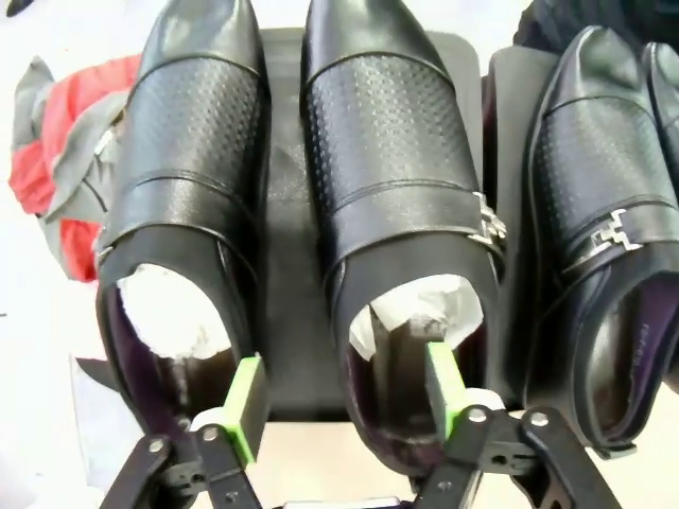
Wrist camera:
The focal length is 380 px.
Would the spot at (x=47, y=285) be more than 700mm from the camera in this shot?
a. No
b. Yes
b
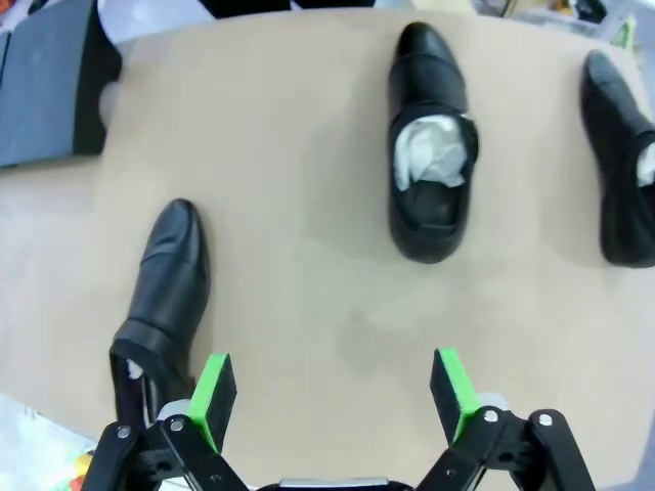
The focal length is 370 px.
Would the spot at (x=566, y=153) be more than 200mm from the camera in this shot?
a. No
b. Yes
b
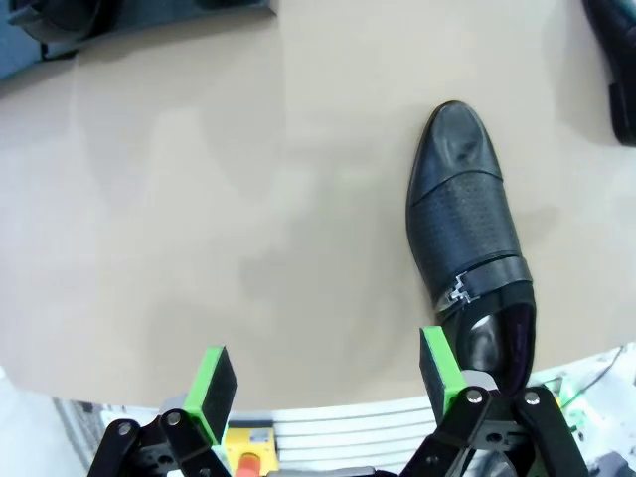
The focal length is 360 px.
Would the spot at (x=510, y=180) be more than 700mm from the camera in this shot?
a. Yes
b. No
b
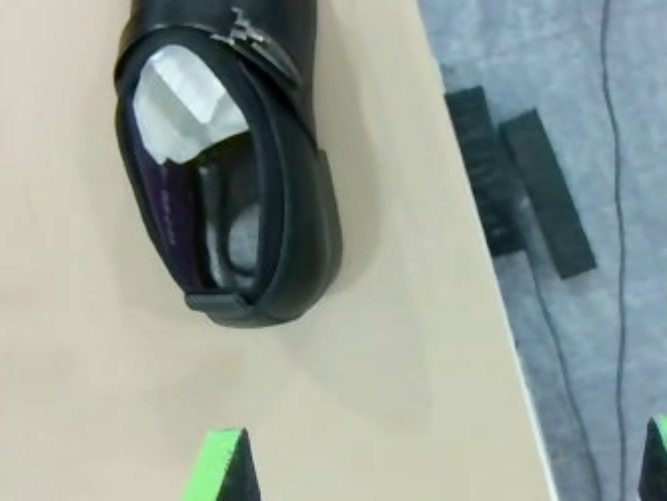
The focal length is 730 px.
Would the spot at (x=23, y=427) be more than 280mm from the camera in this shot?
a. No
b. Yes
b
